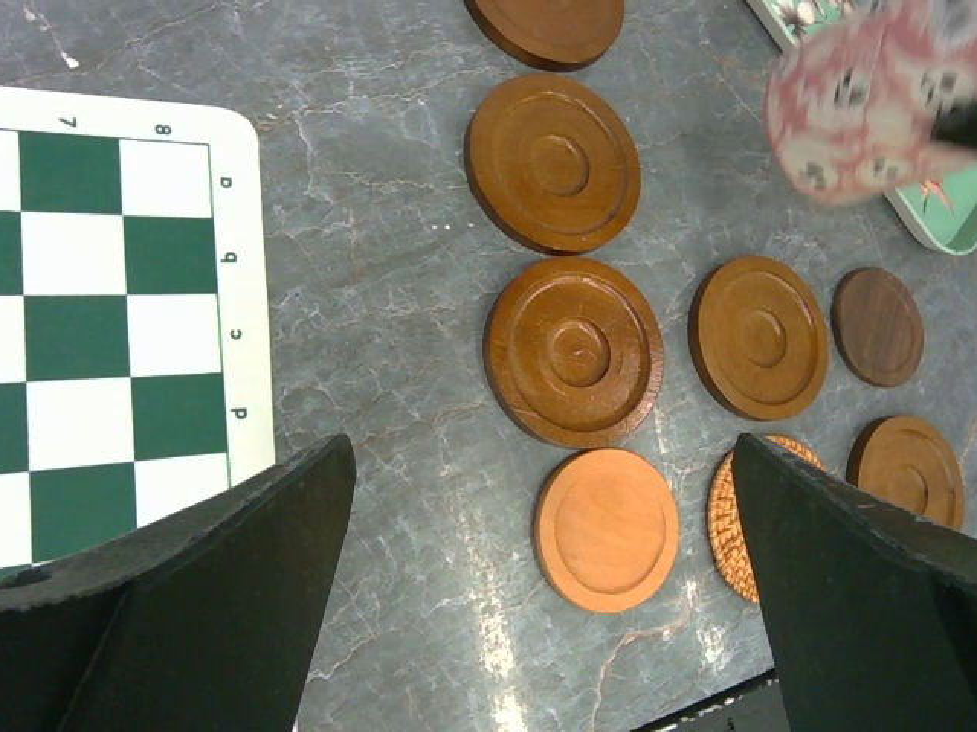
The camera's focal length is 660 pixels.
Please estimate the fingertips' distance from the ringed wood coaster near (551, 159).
Roughly 27.9 centimeters.
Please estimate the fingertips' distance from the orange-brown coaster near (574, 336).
Roughly 23.1 centimeters.
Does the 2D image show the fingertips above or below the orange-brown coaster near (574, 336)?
Below.
